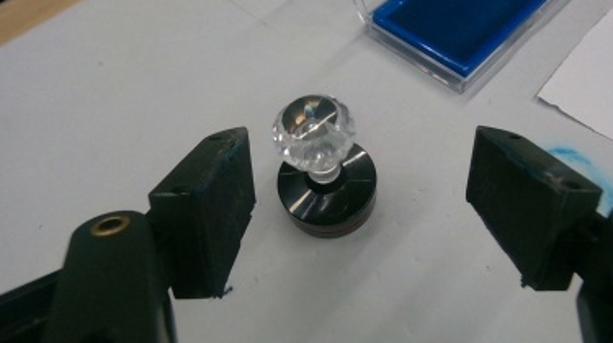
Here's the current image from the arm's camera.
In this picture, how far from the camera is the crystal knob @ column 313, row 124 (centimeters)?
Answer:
14 centimeters
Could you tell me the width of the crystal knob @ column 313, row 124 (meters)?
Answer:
0.03 meters
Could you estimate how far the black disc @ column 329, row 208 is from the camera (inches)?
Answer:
7 inches
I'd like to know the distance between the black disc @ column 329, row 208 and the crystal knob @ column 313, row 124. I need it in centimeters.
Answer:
5 centimeters
